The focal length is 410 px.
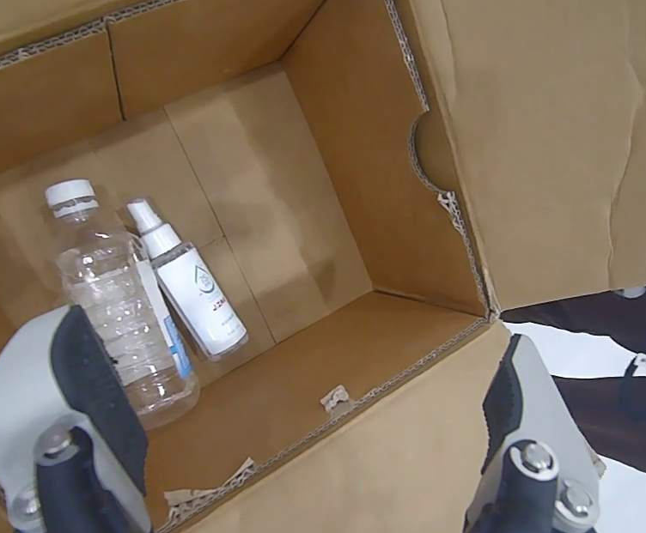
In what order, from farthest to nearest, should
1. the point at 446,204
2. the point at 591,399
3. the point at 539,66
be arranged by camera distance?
the point at 591,399
the point at 446,204
the point at 539,66

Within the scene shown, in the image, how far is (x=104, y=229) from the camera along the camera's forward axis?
0.291 metres

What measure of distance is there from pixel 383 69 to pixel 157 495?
29.2cm

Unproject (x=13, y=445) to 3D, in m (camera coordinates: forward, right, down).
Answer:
(0.079, -0.066, 0.037)

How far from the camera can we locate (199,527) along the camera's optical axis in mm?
198

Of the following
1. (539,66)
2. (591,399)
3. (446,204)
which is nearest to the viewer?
(539,66)

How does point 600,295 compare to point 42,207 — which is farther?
point 600,295

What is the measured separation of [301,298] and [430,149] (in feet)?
0.607

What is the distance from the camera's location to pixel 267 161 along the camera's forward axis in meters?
0.373

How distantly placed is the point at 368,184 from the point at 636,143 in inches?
6.84

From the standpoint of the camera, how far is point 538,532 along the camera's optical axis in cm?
6.4

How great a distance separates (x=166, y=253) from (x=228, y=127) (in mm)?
123

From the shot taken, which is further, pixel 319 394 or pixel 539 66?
pixel 319 394

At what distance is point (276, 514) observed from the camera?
0.682 ft

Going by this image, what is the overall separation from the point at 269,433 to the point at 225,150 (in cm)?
23.7

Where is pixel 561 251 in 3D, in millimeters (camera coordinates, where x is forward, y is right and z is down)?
(253, 144, -9)

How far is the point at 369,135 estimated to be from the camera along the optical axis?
1.008ft

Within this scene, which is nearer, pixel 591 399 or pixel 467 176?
pixel 467 176

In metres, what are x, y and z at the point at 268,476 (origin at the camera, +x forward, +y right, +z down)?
(0.214, -0.030, 0.116)

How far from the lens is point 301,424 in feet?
0.798

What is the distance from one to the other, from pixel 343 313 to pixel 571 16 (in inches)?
10.34

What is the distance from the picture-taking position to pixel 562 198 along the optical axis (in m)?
0.243

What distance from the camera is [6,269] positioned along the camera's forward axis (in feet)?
0.951
